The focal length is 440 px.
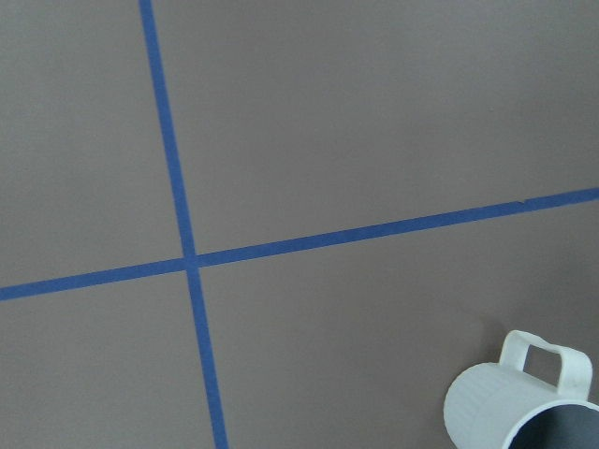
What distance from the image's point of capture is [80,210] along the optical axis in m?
0.338

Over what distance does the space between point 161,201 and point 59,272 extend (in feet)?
0.312

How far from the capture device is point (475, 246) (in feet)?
1.129

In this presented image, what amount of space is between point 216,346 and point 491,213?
0.240m

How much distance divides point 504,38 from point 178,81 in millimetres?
264

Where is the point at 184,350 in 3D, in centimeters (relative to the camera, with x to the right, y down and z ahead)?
(-8.9, 9.5, 33.5)

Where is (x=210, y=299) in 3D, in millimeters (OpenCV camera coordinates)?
(-70, 56, 337)

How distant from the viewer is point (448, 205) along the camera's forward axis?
345 millimetres

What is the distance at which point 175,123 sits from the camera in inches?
13.49

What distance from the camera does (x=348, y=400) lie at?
0.336 m

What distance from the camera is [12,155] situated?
338mm

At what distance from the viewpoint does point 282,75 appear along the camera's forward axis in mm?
346

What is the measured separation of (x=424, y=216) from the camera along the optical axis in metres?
0.344

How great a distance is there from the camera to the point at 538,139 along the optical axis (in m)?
0.349

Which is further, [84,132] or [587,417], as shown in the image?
[84,132]

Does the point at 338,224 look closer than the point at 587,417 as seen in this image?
No

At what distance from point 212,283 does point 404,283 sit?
5.89 inches

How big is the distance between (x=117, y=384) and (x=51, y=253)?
113 millimetres

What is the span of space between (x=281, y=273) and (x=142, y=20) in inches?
9.03

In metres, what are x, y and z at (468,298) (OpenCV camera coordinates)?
(0.132, 0.056, 0.342)
